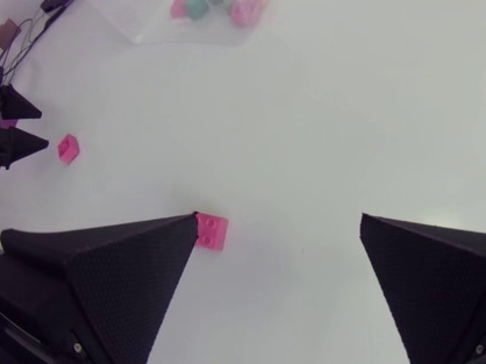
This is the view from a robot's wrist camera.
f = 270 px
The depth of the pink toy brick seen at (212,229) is 0.227 m.
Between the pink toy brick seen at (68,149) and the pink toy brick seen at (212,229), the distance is 0.276 m.
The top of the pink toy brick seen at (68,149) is 0.021 m above the table.
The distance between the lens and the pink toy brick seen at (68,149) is 0.299 m.
